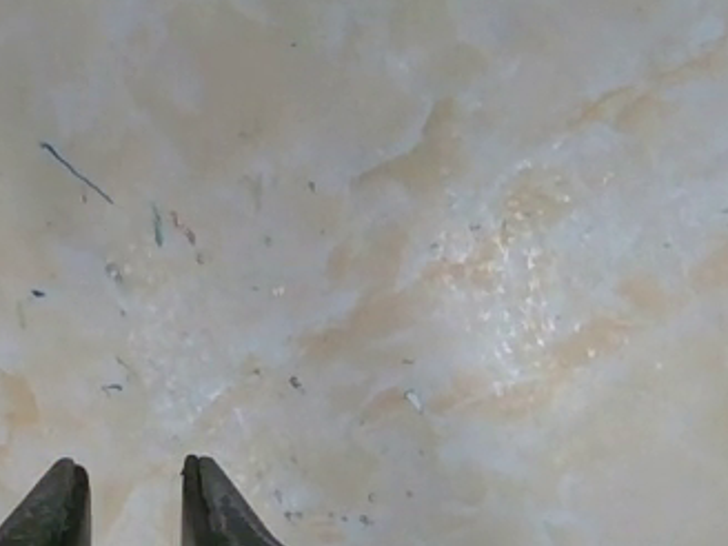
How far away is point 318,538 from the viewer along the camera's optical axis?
0.265 meters

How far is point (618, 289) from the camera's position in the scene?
0.734 feet

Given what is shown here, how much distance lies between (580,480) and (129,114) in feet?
0.460

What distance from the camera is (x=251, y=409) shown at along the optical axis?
255 millimetres

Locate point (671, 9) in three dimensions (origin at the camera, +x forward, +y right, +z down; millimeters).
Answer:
(203, 57, -50)

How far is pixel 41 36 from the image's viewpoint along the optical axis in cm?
23.1

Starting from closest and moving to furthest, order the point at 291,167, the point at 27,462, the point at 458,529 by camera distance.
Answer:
the point at 291,167
the point at 458,529
the point at 27,462

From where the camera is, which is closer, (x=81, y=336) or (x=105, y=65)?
(x=105, y=65)

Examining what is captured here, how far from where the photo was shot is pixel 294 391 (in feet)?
0.822

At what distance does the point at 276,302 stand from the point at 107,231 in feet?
0.159

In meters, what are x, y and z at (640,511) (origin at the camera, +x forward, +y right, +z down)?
(0.241, 0.064, 0.057)

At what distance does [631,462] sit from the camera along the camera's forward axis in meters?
0.237

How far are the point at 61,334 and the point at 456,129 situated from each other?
12.2cm

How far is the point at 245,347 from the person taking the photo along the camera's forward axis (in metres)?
0.249

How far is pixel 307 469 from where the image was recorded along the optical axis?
0.257m

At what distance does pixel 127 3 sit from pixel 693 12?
119mm

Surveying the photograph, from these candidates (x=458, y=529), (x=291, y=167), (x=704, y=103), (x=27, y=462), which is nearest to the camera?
(x=704, y=103)

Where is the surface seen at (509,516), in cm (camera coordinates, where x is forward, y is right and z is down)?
(24.9, 3.5, 6.1)

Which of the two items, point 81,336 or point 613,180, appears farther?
point 81,336

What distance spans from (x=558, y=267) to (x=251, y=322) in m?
0.075

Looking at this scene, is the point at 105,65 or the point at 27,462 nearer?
the point at 105,65

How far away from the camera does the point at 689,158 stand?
21.2 centimetres
